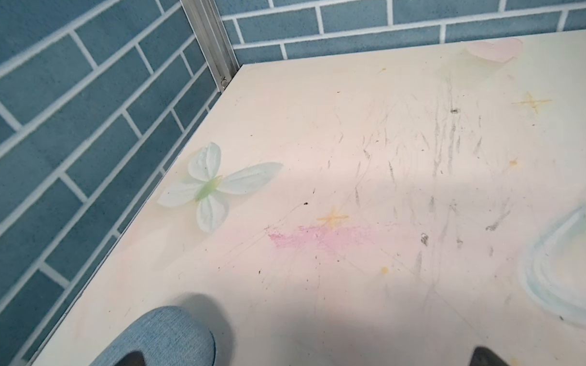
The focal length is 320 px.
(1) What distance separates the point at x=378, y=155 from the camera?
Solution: Roughly 28.1 centimeters
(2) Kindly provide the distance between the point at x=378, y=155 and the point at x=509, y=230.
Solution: Roughly 11.3 centimeters
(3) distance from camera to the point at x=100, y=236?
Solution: Roughly 33.8 centimeters
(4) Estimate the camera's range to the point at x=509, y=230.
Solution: Roughly 20.3 centimeters
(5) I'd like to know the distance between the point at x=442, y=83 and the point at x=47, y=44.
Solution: Roughly 36.8 centimeters
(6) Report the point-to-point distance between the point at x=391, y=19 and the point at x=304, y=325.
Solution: Roughly 36.6 centimeters
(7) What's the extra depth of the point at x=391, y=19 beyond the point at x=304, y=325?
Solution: Roughly 20.9 centimeters
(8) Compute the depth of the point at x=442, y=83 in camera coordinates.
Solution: Roughly 32.3 centimeters
